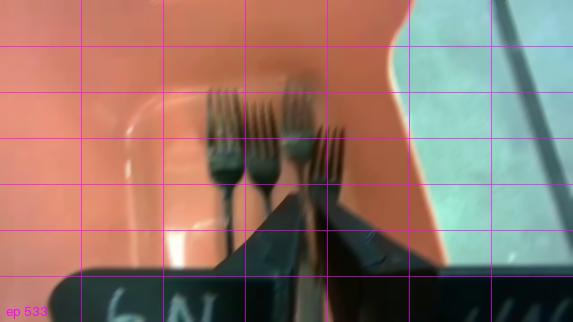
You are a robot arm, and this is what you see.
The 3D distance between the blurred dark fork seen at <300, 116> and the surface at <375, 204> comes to 0.079 m.
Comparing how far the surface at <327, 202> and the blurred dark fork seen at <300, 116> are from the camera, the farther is the blurred dark fork seen at <300, 116>.
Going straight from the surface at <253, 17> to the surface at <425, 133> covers 1.148 m.
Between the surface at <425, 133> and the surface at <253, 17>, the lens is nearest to the surface at <253, 17>.
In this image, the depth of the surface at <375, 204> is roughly 0.180 m.
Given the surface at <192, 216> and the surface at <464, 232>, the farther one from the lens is the surface at <464, 232>.
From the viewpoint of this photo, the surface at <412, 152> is 0.143 m away.
